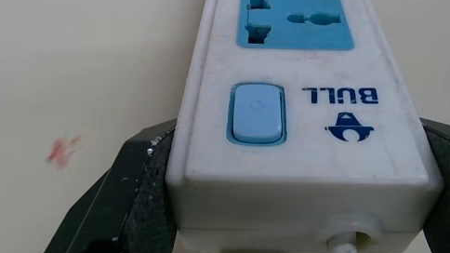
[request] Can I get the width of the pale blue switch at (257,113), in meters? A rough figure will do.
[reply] 0.01 meters
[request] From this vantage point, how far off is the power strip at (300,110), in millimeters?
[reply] 87 millimeters
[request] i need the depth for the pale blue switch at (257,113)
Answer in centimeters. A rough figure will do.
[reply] 8 centimeters
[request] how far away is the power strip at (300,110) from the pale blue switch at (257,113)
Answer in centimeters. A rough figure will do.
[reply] 1 centimeter
